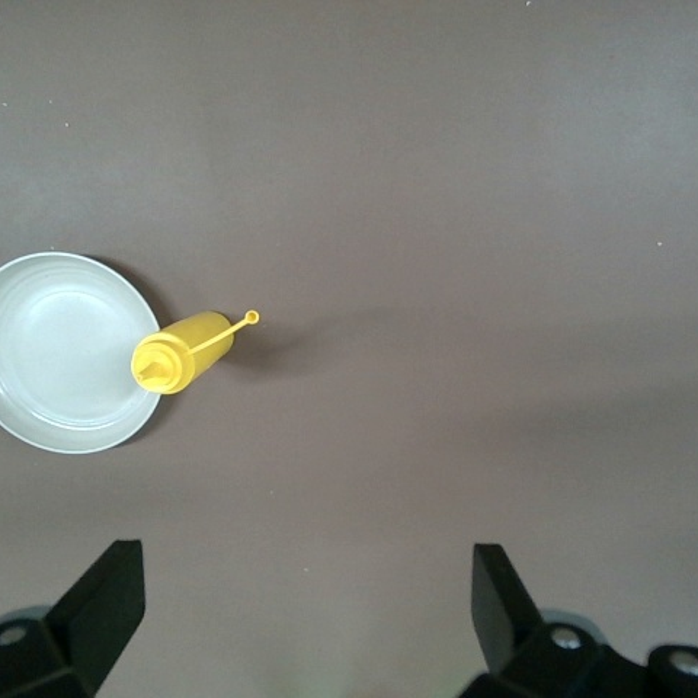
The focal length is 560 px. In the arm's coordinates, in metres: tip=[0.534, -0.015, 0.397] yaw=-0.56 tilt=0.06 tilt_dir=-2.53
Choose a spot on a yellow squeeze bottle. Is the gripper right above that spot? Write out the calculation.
Yellow squeeze bottle: at (182, 349)
Going straight down, the gripper lands at: (344, 343)
Gap right in the picture ~ -0.118 m
Gap up in the picture ~ 0.017 m
Picture right, in the arm's axes = (cos(yaw), sin(yaw)) = (cos(-0.56), sin(-0.56)) = (0.847, -0.531)
Picture up, in the arm's axes = (-sin(yaw), cos(yaw)) = (0.531, 0.847)
Move = gap right * picture right + gap up * picture up = -0.118 * (0.847, -0.531) + 0.017 * (0.531, 0.847) = (-0.091, 0.077) m
Target = tip + move = (0.534, -0.015) + (-0.091, 0.077) = (0.443, 0.062) m
Distance to move = sqrt((-0.091)**2 + 0.077**2) = 0.119 m
Lined up (within 0.02 m)? 0.119 >= 0.02, so no
